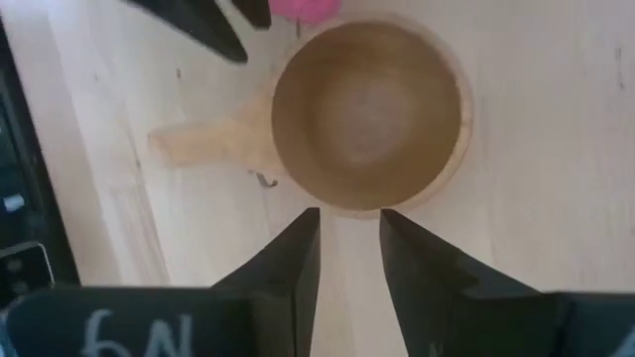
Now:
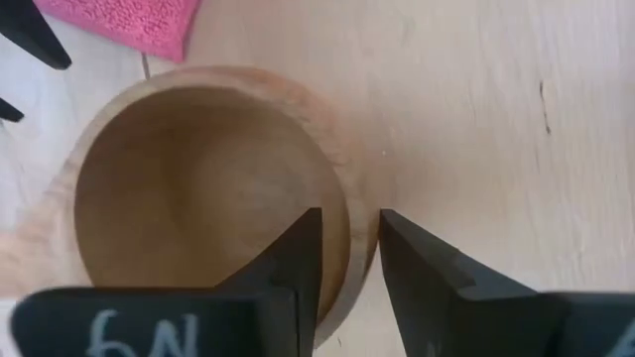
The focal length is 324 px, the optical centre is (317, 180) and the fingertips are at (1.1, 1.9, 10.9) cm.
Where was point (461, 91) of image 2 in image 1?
[563, 62]
